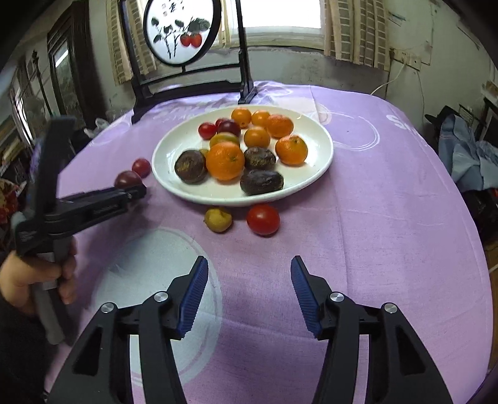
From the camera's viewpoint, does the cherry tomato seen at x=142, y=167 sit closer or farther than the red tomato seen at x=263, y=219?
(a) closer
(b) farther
b
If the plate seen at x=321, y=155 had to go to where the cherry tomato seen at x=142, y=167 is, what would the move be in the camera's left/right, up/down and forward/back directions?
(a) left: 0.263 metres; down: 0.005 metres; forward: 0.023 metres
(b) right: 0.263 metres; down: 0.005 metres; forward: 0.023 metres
a
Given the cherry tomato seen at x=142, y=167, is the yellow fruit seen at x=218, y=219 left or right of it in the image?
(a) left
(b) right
b
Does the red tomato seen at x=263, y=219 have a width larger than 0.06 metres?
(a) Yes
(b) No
b
